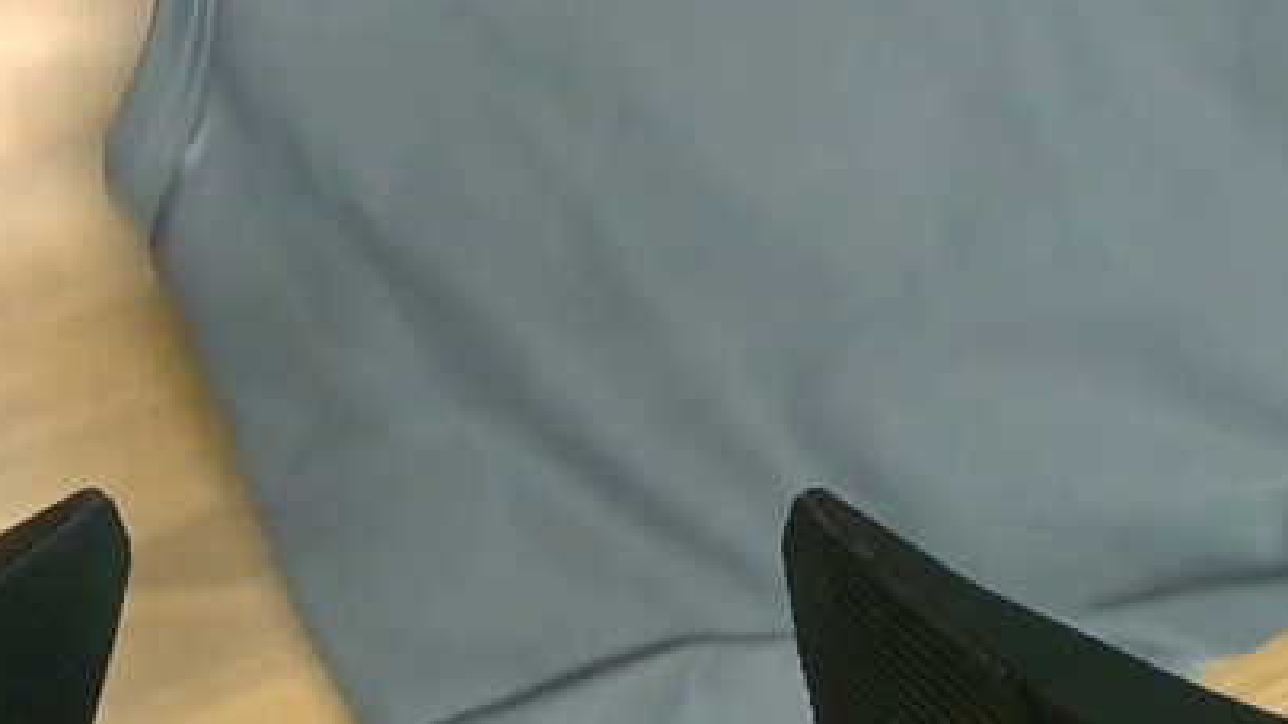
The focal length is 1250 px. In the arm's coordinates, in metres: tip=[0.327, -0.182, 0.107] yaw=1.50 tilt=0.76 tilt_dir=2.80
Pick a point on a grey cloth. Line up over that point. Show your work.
Grey cloth: pixel (878, 43)
Going straight down, the gripper lands at: (344, 389)
Gap right in the picture ≈ 0.109 m
Gap up in the picture ≈ 0.067 m
Picture right, in the arm's axes = (cos(yaw), sin(yaw)) = (cos(1.50), sin(1.50)) = (0.071, 0.997)
Picture up, in the arm's axes = (-sin(yaw), cos(yaw)) = (-0.997, 0.071)
Move = gap right × picture right + gap up × picture up = 0.109 × (0.071, 0.997) + 0.067 × (-0.997, 0.071) = (-0.059, 0.113) m
New position = tip + move = (0.327, -0.182) + (-0.059, 0.113) = (0.268, -0.069) m
Distance to move = √((-0.059)² + 0.113²) = 0.127 m
Lined up before moving (within 0.02 m)? 0.127 ≥ 0.02, so no
